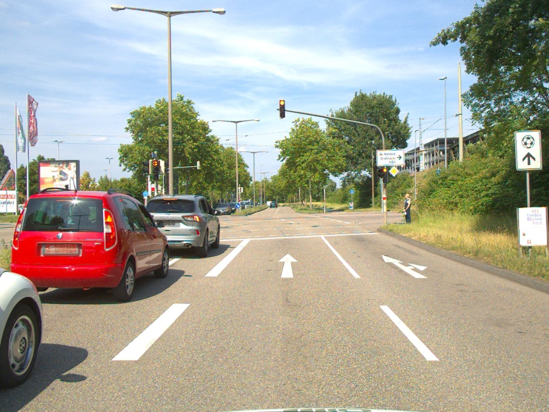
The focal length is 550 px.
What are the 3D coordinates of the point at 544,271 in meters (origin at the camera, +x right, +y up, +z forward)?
(5.08, -1.18, 10.25)

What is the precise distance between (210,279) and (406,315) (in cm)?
452

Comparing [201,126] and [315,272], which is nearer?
[315,272]

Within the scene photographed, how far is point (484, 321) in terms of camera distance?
7.03 metres

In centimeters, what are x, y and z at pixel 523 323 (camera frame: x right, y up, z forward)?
(316, -142, 690)

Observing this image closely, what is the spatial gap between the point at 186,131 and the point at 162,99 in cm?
633

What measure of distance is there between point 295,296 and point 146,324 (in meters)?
2.84

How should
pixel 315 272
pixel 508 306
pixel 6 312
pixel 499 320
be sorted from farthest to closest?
1. pixel 315 272
2. pixel 508 306
3. pixel 499 320
4. pixel 6 312

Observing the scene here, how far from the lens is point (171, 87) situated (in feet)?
87.1

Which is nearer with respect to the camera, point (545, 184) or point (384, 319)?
point (384, 319)

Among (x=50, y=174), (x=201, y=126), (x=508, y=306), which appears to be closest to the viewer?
(x=508, y=306)

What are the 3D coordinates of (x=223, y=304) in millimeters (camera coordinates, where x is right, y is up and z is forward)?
(-763, -1391, 8289)

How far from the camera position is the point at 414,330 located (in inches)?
263

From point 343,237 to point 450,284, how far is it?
12650mm

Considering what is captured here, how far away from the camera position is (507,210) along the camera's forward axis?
23408 millimetres

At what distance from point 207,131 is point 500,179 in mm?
46068

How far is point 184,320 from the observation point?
702 cm

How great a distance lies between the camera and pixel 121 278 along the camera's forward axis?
818cm

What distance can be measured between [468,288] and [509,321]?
2.78m

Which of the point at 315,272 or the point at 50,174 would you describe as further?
the point at 50,174

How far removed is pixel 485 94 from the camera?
56.8ft

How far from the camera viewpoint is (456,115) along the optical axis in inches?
1452

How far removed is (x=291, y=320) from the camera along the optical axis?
23.4 feet
